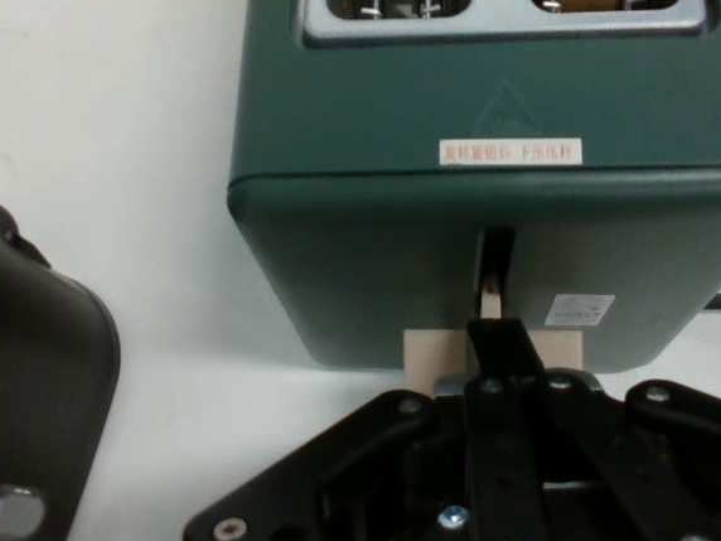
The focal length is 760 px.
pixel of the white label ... (511, 151)
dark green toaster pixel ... (501, 221)
